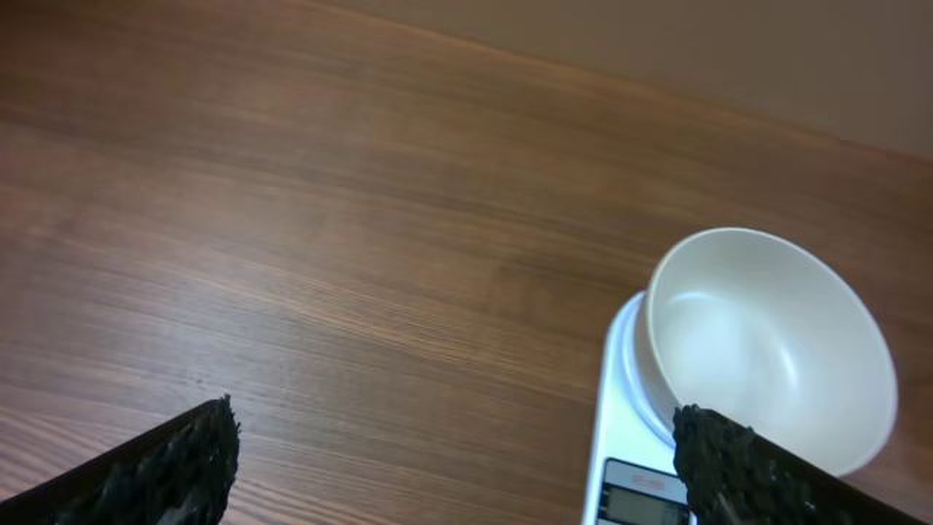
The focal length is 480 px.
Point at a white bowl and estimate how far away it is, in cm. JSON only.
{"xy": [763, 349], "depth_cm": 37.3}
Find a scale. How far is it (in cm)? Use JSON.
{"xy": [636, 490], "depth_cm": 33.4}
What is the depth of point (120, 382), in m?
0.347
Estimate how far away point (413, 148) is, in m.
0.478
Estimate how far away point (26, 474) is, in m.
0.315
